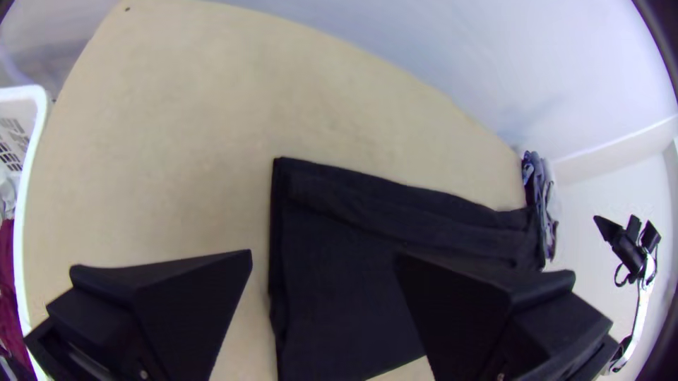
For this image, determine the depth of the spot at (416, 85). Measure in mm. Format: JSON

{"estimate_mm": 325}

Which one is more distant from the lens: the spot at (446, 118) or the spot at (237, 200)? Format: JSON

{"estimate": "spot at (446, 118)"}

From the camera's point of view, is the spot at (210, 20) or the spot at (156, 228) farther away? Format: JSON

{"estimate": "spot at (210, 20)"}

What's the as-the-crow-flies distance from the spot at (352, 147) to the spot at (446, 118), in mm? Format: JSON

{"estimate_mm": 221}

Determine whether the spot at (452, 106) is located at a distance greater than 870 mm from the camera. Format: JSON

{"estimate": false}

